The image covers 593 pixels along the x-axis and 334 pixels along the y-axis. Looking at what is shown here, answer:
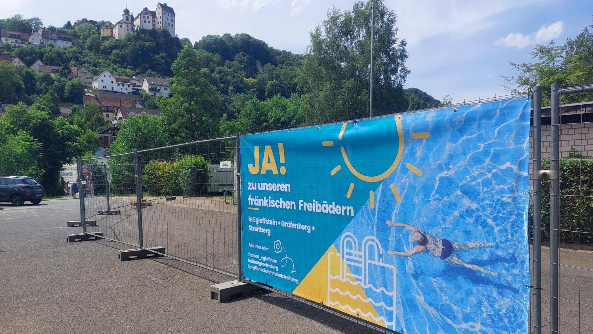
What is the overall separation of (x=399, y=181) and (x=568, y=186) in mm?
3540

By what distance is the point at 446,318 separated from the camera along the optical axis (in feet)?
10.0

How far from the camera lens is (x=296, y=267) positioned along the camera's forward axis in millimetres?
4461

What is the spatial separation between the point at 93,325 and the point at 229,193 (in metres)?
2.36

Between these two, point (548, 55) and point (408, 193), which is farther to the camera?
point (548, 55)

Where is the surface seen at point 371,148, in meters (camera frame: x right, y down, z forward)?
(0.70, -0.17, 3.60)

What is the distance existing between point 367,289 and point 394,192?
99 centimetres

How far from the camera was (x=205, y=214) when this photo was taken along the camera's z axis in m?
6.83

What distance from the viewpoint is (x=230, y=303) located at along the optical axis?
5156mm

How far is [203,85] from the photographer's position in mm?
53969

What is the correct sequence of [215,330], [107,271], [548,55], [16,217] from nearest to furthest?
1. [215,330]
2. [107,271]
3. [16,217]
4. [548,55]

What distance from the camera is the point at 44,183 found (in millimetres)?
43719

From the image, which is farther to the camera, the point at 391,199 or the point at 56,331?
the point at 56,331

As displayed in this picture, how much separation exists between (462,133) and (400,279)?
1.35 m

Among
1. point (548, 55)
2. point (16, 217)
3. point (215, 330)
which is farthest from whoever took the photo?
point (548, 55)

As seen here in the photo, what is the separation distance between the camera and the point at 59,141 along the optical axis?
47406 mm

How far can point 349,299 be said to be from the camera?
3820 mm

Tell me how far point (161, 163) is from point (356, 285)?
16.9 feet

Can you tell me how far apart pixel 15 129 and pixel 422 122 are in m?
54.9

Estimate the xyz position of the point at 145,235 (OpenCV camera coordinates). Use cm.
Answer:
(-403, 183, 1023)

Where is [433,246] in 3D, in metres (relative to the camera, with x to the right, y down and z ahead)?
(1.12, 0.65, 3.13)

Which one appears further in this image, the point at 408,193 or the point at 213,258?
the point at 213,258

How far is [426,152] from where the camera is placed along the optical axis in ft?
10.4
